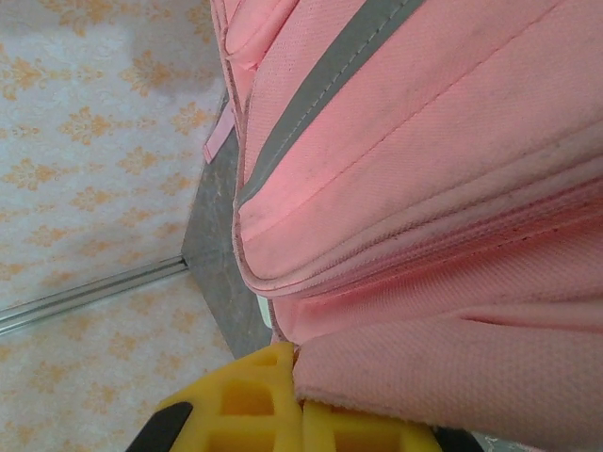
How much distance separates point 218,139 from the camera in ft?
1.692

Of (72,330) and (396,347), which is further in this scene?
(72,330)

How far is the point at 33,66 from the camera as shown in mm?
336

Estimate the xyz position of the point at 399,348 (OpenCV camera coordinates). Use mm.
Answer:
(16, 22, 63)

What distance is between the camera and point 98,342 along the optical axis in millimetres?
696

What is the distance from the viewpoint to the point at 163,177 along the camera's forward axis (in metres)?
0.565

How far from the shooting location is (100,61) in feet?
1.190

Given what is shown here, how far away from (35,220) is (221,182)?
0.258m

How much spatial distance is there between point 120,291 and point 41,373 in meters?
0.184

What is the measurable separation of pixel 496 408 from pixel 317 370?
29mm

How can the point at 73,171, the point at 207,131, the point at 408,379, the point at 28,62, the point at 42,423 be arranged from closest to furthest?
the point at 408,379, the point at 28,62, the point at 73,171, the point at 207,131, the point at 42,423

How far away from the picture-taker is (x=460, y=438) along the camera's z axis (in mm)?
55

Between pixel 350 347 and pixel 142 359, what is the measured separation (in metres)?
0.760

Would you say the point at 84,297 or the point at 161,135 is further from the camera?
the point at 84,297

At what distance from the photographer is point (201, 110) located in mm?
487

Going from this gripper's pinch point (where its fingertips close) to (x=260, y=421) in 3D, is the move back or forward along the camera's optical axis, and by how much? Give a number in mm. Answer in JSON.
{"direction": "back", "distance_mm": 34}

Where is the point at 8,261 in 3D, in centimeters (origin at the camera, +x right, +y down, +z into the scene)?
(-44.1, 5.7, 54.0)

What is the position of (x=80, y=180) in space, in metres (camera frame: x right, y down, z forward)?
(-0.296, -0.056, 0.481)

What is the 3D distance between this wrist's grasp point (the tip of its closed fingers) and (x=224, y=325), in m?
0.632

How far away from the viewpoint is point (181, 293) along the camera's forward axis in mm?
811

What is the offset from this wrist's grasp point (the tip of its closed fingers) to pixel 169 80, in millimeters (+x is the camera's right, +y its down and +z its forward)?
(-158, -200, 330)

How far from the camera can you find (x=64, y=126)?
15.87 inches

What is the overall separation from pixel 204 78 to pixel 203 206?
0.233 metres

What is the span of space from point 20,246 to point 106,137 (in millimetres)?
233

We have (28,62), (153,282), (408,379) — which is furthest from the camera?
(153,282)

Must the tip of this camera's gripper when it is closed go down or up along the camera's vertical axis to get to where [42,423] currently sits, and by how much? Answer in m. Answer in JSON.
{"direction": "down", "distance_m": 0.295}

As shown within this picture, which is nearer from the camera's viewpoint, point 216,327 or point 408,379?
point 408,379
